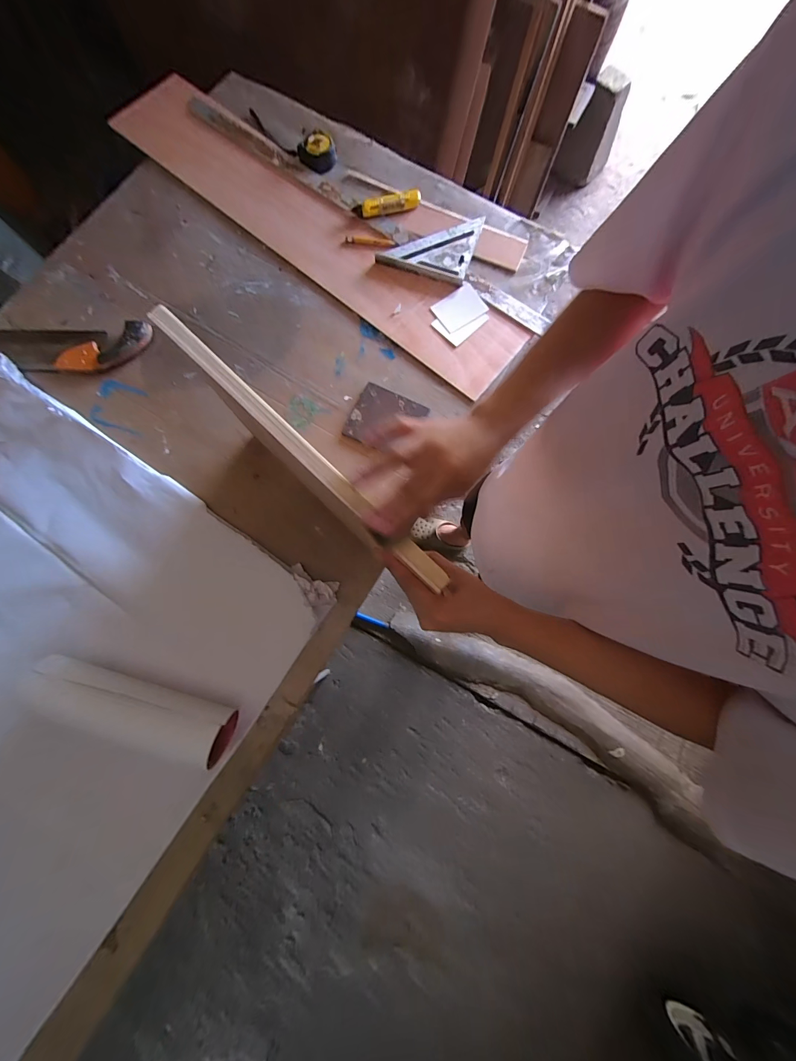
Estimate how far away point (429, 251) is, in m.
0.708
